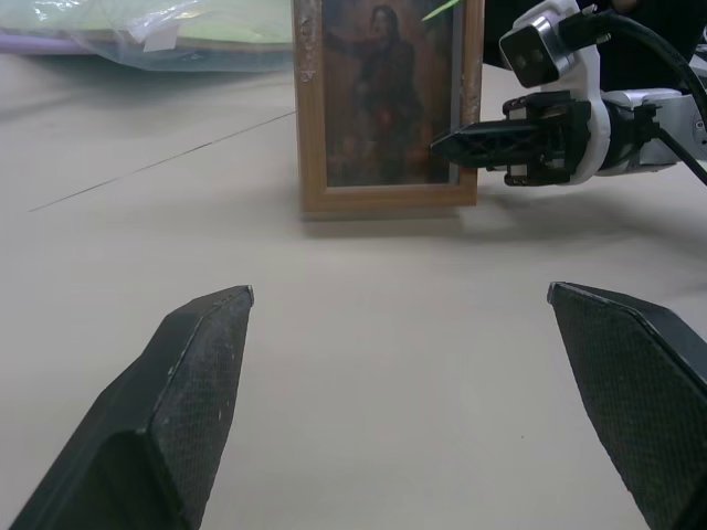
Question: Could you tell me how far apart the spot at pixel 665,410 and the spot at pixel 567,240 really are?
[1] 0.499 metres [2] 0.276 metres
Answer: 2

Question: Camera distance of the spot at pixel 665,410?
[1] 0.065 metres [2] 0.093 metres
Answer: 1

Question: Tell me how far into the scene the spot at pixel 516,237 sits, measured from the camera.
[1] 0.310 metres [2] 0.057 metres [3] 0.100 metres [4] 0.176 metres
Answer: 1

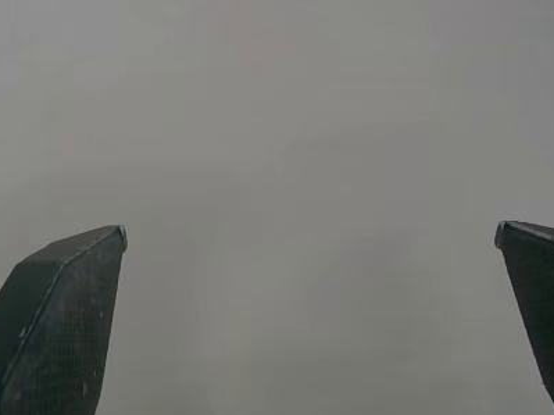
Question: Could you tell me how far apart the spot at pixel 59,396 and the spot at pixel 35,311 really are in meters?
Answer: 0.011 metres

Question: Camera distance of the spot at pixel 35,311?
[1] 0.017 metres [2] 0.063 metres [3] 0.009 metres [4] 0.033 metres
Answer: 2

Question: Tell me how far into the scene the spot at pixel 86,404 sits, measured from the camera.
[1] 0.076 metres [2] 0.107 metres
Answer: 1

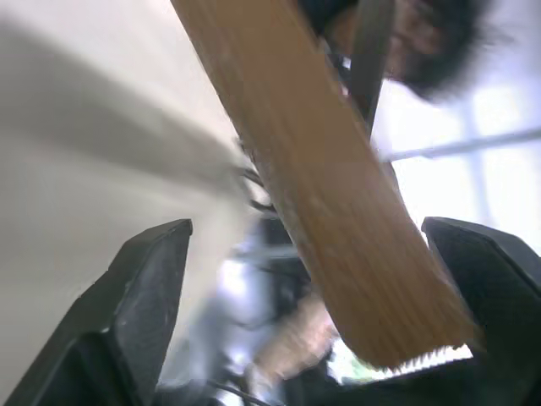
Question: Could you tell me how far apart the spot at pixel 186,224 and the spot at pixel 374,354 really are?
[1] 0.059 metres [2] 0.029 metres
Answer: 1

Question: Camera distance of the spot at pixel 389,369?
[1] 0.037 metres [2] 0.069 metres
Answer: 2

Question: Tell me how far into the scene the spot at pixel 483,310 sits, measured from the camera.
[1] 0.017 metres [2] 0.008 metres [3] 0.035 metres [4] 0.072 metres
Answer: 4

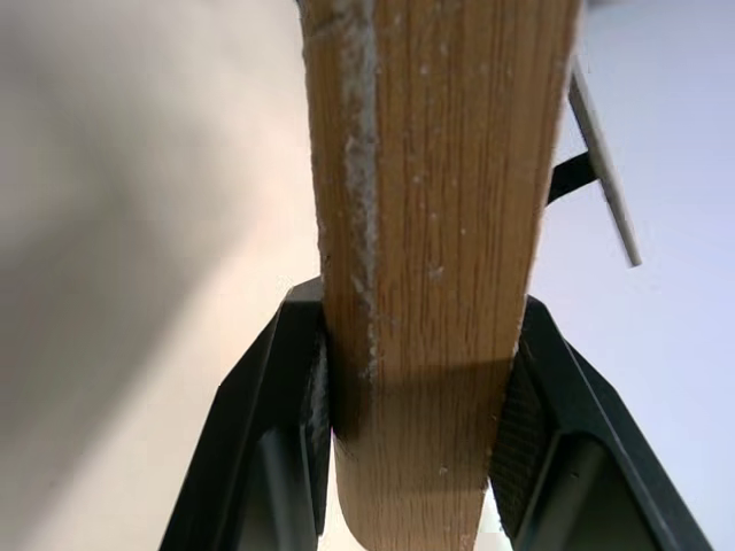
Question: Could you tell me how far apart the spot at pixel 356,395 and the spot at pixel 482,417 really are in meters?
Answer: 0.020 metres

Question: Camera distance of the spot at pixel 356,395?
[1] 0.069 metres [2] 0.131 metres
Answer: 1

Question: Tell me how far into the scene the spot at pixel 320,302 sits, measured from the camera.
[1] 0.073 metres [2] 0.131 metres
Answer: 1

